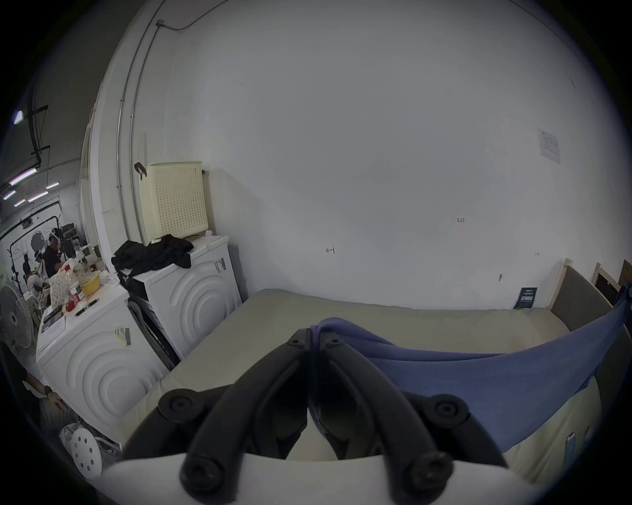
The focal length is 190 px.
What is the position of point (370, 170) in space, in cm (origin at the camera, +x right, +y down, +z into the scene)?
(23.9, -36.8, 75.5)

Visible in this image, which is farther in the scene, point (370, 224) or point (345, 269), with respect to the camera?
point (345, 269)

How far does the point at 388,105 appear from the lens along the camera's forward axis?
612 mm

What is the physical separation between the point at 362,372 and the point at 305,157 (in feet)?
3.00

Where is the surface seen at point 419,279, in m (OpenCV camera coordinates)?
(0.521, 0.131, 0.847)

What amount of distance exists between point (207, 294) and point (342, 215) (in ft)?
2.65

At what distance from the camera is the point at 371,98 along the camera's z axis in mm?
621

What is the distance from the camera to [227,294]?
3.352ft

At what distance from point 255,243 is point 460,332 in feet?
3.93

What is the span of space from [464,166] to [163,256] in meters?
1.41

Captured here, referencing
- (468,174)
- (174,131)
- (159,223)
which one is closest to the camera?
(468,174)

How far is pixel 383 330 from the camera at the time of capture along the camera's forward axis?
2.418 feet

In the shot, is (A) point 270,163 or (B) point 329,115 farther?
(A) point 270,163

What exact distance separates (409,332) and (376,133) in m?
0.88

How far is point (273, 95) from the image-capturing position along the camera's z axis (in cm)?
73.5

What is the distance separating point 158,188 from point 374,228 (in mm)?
1118

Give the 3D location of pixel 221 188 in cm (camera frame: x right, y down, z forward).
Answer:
(-60.2, -41.4, 104.3)

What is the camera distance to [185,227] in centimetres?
90.1

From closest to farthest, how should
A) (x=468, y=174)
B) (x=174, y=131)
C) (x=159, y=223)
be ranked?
1. (x=468, y=174)
2. (x=159, y=223)
3. (x=174, y=131)

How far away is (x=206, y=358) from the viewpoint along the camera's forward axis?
0.59 meters

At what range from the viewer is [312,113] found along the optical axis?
28.63 inches

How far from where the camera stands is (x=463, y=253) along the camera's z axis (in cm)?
72.8

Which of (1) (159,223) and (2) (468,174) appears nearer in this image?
(2) (468,174)
